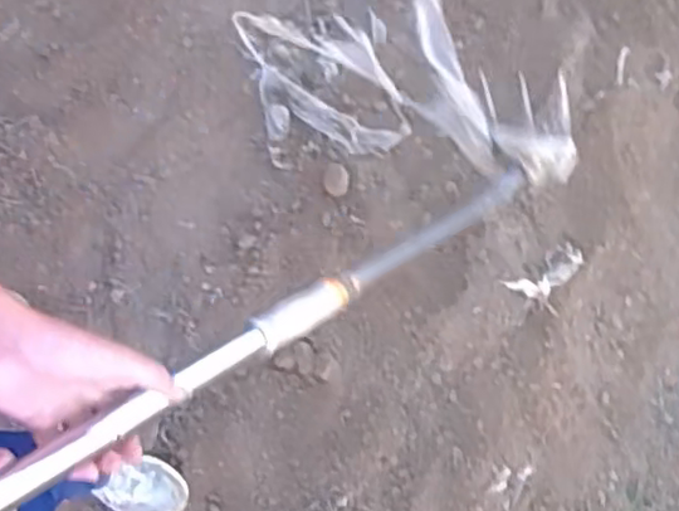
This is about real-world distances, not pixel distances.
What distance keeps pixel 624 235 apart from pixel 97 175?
0.93 meters

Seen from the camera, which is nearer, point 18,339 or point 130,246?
point 18,339

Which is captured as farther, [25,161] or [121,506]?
[25,161]

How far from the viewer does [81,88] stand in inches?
55.08

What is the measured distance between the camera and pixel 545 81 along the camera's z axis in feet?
4.89

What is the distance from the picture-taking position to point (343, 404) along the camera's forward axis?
1.31 m

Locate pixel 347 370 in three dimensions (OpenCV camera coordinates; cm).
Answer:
(1.4, 19.6, 132.4)

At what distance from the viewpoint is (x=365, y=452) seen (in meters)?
1.28

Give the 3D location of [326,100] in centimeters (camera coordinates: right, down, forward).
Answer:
(-2.5, -27.6, 145.9)

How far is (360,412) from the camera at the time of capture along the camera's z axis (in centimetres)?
130.3

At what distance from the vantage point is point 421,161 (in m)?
1.44

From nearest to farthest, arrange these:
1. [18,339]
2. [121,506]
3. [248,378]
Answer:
[18,339] < [121,506] < [248,378]

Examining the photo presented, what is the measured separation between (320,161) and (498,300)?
0.40 metres

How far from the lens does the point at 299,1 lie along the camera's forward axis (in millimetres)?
1528

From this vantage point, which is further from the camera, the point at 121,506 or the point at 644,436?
the point at 644,436

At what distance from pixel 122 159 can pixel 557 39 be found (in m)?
0.81

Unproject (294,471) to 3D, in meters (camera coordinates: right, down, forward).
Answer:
(-0.074, 0.358, 1.275)

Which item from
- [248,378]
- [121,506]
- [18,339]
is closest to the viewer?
[18,339]

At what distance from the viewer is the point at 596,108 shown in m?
1.46

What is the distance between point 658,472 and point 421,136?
2.387ft

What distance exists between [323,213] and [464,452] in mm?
483

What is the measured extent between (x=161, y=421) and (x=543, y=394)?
0.65 m

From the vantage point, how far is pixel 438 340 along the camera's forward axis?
4.398ft
